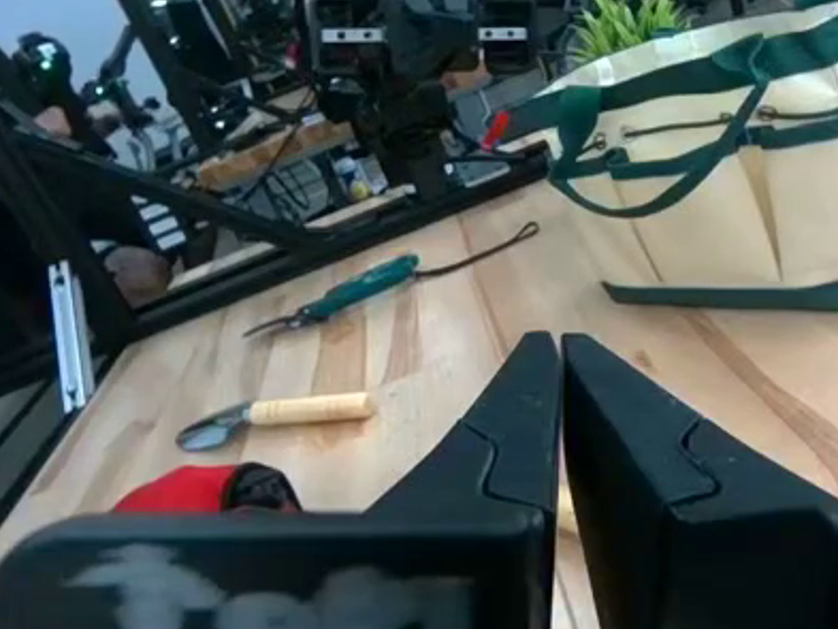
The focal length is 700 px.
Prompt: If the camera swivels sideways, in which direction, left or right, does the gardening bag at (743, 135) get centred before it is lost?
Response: Right.

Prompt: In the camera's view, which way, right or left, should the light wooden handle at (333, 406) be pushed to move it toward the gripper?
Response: Right.

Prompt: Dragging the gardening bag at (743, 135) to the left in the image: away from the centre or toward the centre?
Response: Toward the centre.

